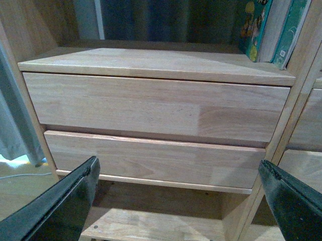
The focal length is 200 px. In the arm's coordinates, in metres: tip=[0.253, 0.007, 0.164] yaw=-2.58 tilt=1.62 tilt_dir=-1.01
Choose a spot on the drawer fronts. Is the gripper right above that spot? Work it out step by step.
Drawer fronts: at (151, 107)
Going straight down, the gripper lands at: (173, 225)
Offset right in the picture ≈ -0.024 m
Offset up in the picture ≈ 0.309 m
Picture right, in the arm's axes = (cos(yaw), sin(yaw)) = (cos(-2.58), sin(-2.58)) = (-0.846, -0.533)
Picture up, in the arm's axes = (-sin(yaw), cos(yaw)) = (0.533, -0.846)
Move = offset right · picture right + offset up · picture up = -0.024 · (-0.846, -0.533) + 0.309 · (0.533, -0.846) = (0.185, -0.249) m
Goal = tip + move = (0.253, 0.007) + (0.185, -0.249) = (0.438, -0.242) m
Length of the move = √(0.185² + (-0.249)²) = 0.310 m
Lined up (within 0.02 m)? 0.310 ≥ 0.02, so no
